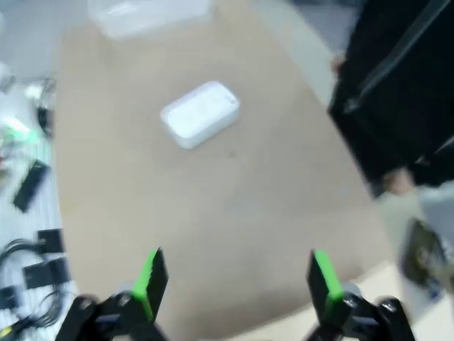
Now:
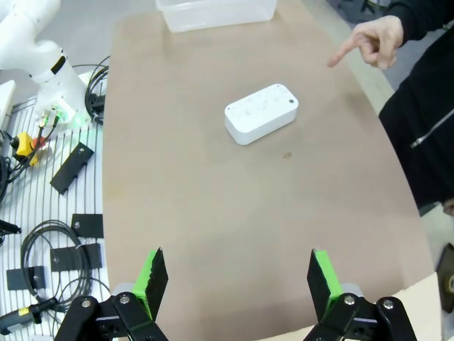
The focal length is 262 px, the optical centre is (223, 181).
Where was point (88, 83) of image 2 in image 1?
[39, 98]
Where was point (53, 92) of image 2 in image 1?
[6, 112]
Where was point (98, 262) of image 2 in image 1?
[67, 275]
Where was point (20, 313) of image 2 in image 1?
[4, 333]
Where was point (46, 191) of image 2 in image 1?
[9, 210]
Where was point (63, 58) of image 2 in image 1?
[13, 77]
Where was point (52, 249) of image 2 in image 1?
[23, 268]
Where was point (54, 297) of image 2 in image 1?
[33, 313]
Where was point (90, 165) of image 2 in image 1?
[47, 181]
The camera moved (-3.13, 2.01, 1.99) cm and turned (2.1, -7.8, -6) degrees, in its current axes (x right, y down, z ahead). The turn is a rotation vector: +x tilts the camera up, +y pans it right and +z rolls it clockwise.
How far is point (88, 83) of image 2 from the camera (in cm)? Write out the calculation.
In image 1: (39, 98)
Lens distortion: too large to triangulate
Estimated depth ≈ 72.8 cm
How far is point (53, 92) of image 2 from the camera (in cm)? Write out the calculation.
In image 1: (6, 112)
Lens distortion: too large to triangulate
Estimated depth ≈ 60.3 cm
